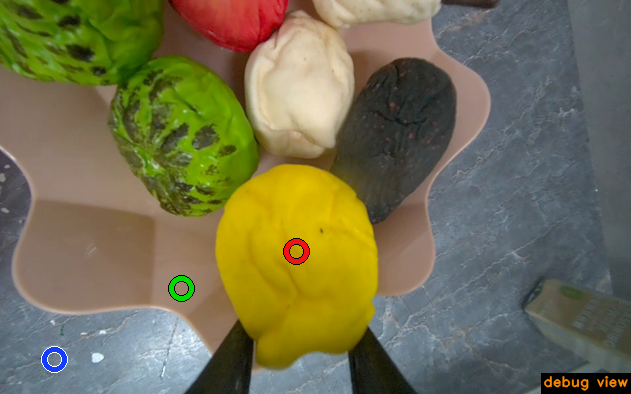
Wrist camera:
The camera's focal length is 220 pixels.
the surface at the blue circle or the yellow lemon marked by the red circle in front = The yellow lemon marked by the red circle
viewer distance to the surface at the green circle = 12 centimetres
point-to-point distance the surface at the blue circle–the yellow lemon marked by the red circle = 21 centimetres
